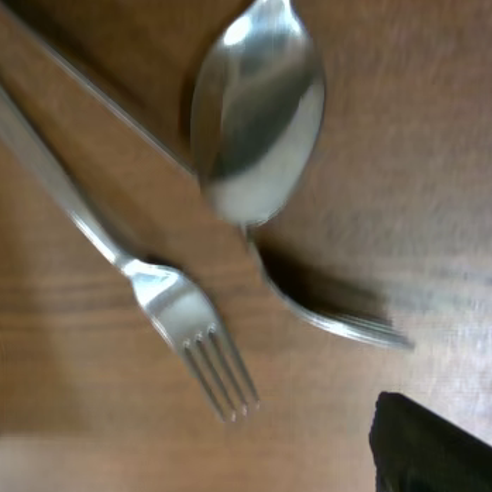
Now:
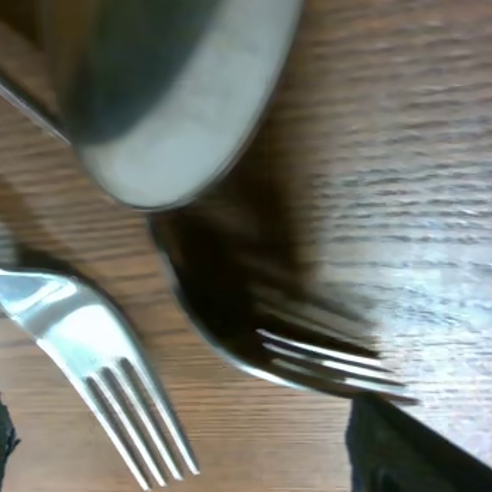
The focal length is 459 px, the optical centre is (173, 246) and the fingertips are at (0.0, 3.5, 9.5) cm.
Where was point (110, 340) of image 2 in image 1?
[203, 321]
